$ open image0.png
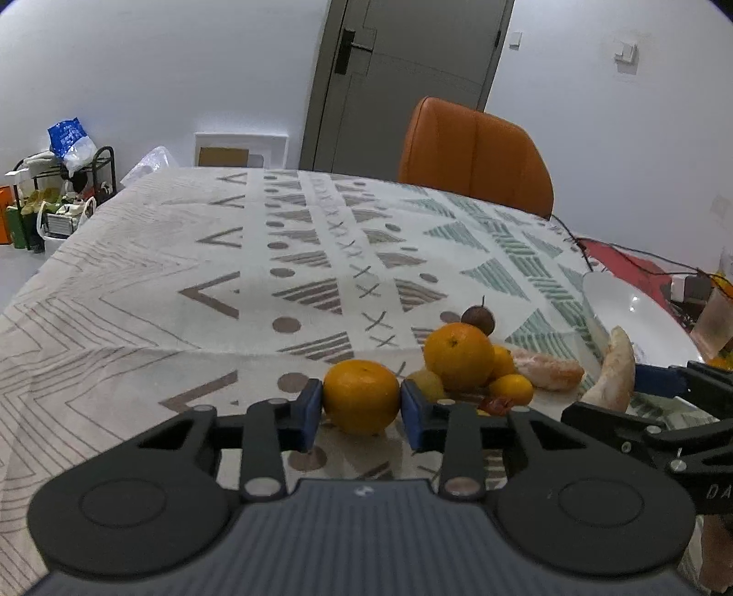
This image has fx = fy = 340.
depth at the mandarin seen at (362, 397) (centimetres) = 14.9
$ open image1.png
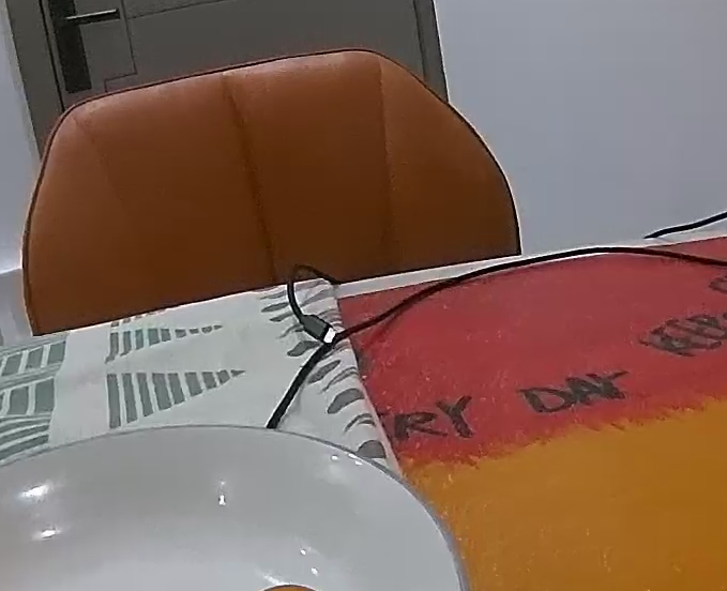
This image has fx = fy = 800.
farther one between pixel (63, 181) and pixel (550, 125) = pixel (550, 125)
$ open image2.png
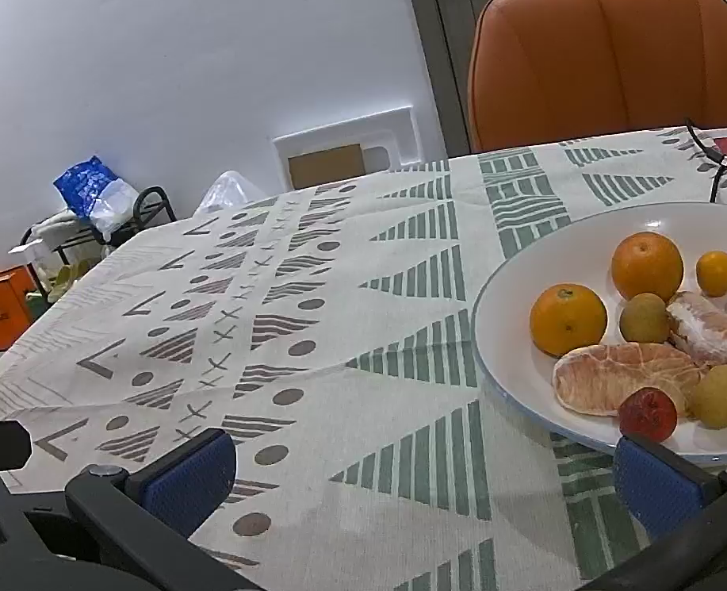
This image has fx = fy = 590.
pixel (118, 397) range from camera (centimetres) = 39.2
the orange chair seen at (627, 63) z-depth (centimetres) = 76.2
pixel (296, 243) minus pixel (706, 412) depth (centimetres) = 31.0
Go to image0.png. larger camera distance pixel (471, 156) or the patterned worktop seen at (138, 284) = pixel (471, 156)
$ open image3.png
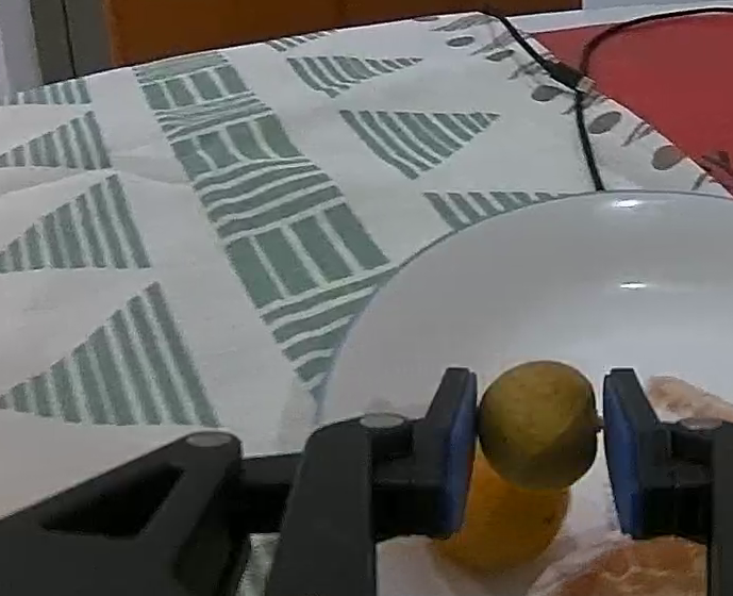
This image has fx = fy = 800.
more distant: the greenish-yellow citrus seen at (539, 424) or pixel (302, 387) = pixel (302, 387)
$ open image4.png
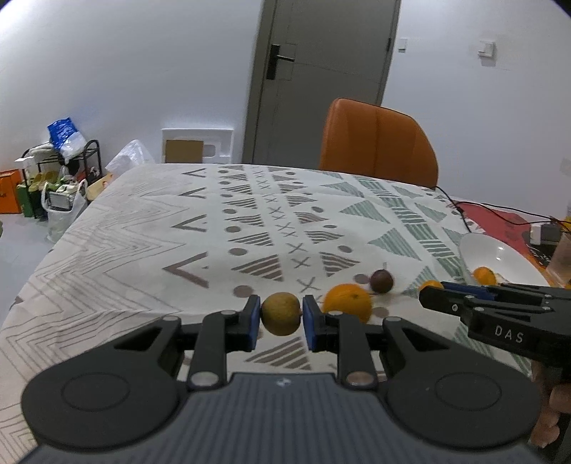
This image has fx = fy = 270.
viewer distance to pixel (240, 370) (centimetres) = 17.1
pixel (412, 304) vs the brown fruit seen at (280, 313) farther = pixel (412, 304)
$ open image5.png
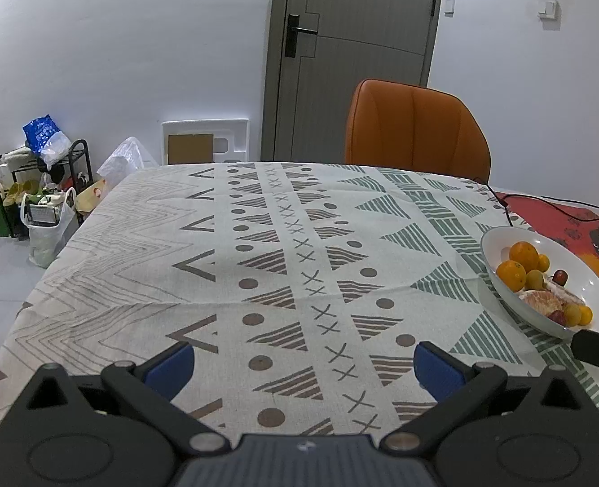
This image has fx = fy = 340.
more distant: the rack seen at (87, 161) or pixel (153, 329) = rack seen at (87, 161)
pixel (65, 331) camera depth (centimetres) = 23.4
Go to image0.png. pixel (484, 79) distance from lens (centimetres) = 140.7
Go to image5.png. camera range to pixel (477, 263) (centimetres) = 37.9
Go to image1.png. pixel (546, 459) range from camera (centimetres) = 30.7
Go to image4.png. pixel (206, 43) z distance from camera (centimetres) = 120.0
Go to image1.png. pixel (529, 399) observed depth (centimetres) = 35.8
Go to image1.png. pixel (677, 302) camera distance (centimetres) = 44.9
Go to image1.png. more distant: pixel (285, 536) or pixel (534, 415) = pixel (534, 415)
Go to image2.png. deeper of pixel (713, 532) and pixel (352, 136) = pixel (352, 136)
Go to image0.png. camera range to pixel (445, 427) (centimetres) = 9.9
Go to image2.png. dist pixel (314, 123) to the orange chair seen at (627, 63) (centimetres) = 121.9
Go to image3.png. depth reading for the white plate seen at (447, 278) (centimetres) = 24.2
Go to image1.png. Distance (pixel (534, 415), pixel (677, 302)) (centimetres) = 16.2
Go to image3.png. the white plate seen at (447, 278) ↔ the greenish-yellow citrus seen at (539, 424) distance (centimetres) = 11.4
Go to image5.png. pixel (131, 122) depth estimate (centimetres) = 154.3
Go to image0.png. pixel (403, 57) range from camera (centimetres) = 129.9
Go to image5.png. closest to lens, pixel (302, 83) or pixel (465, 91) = pixel (465, 91)
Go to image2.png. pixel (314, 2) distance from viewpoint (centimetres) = 163.8
